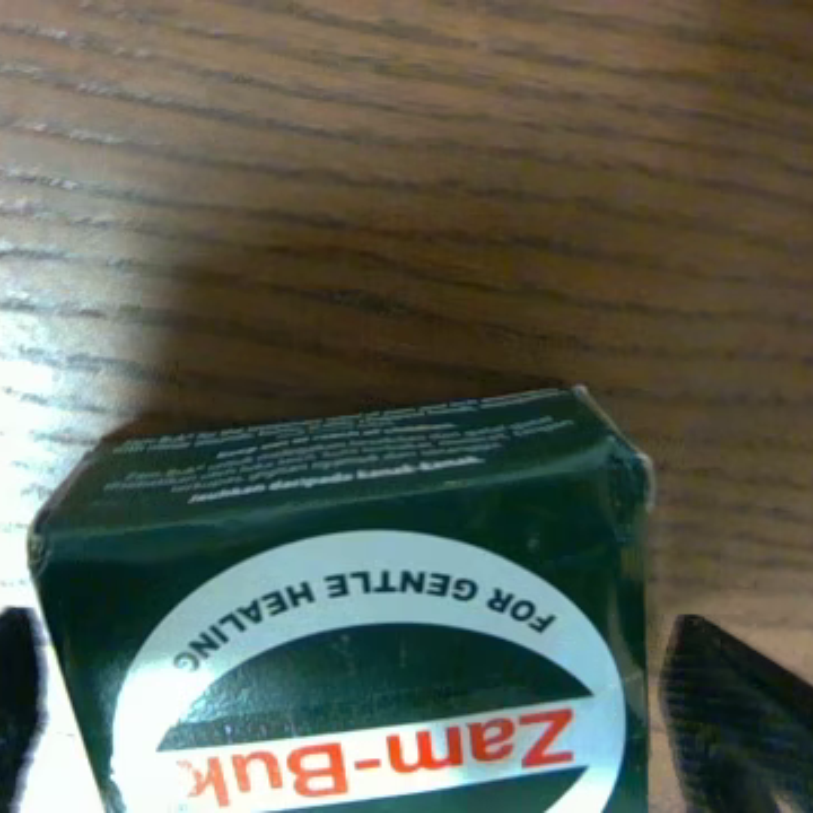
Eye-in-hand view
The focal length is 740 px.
Using the gripper's own axes, the move from the fingertips to the dark green Zam-Buk box near column 342, row 588 is 0.001m left, 0.027m up and 0.016m back.
